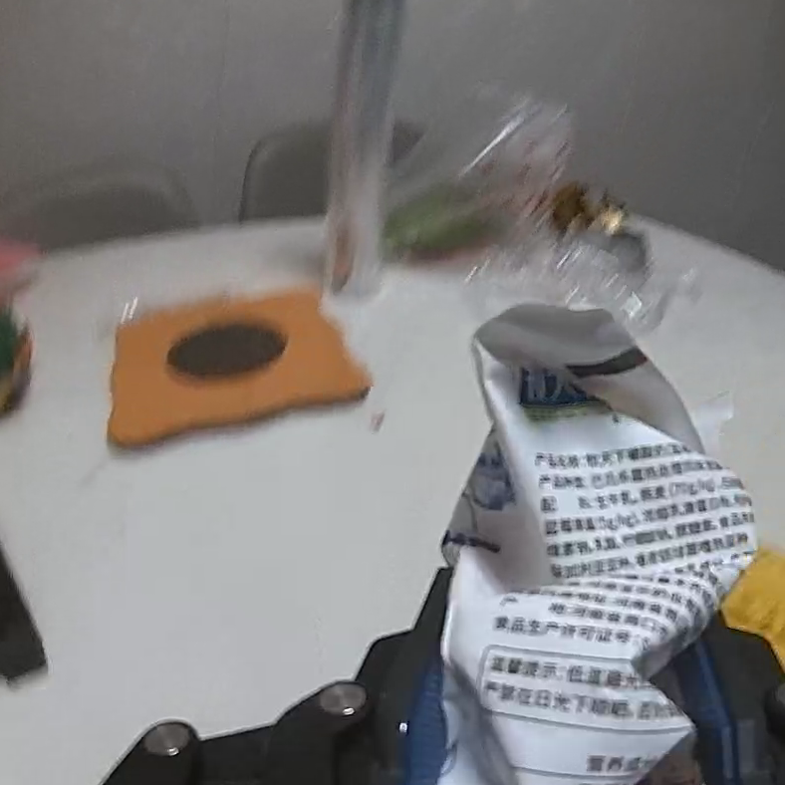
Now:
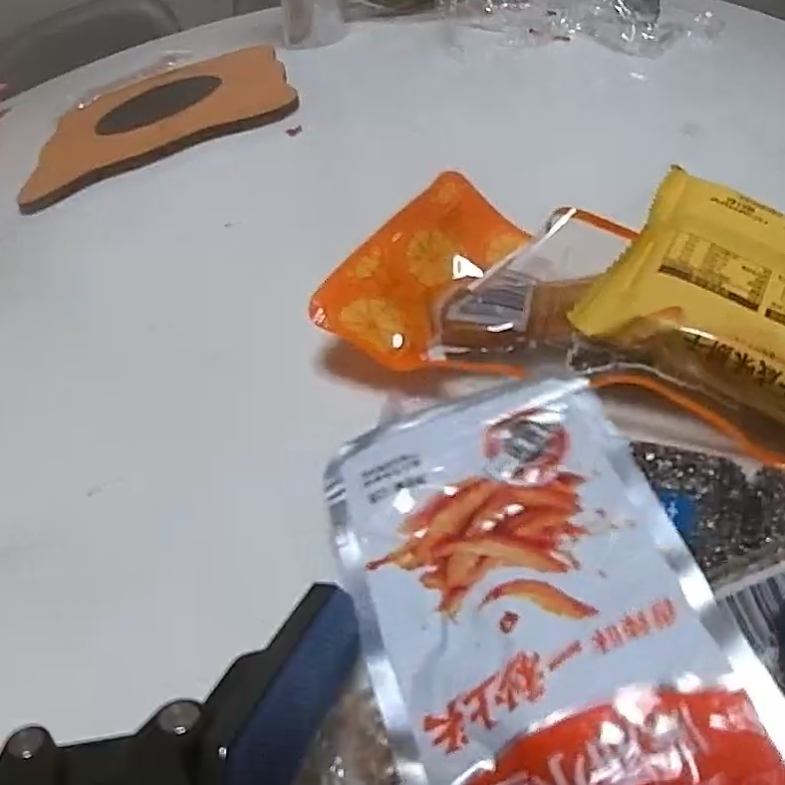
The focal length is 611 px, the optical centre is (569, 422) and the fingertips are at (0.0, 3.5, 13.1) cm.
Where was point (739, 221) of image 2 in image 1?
[757, 571]
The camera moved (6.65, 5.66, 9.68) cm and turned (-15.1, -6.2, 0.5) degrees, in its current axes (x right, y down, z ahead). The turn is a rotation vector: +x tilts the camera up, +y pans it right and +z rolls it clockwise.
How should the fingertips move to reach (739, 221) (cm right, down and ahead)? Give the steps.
Same point in image 1: (757, 571)
Lens distortion: too large to triangulate
Depth ≈ 17.5 cm
Right of the camera ≈ 5.2 cm
Down from the camera ≈ -6.2 cm
Offset = (right, down, depth) − fingertips = (5.2, -6.2, 17.5) − (0.0, 3.5, 13.1) = (5.2, -9.7, 4.4) cm
Between the fingers? no
